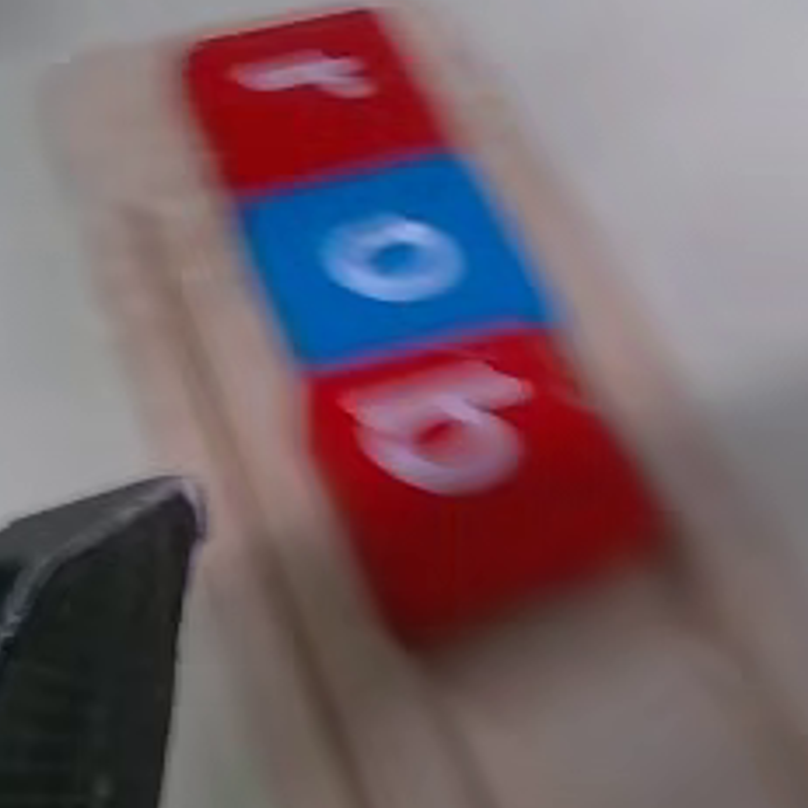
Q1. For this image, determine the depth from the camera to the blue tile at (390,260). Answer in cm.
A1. 16.9 centimetres

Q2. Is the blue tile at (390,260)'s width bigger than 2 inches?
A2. nope

